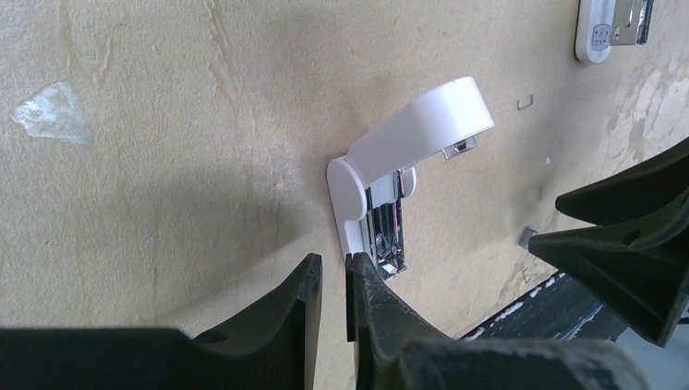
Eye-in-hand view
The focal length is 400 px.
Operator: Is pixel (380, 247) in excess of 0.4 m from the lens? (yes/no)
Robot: no
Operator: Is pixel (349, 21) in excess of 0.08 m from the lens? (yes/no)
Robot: yes
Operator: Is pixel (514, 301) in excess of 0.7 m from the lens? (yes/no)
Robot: no
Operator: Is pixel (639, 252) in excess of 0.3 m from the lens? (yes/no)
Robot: no
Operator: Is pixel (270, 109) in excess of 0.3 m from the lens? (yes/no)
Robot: no
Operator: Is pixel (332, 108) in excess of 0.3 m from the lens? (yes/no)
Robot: no
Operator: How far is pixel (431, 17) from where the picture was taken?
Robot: 0.172 m
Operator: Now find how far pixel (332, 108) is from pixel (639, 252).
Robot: 0.144 m
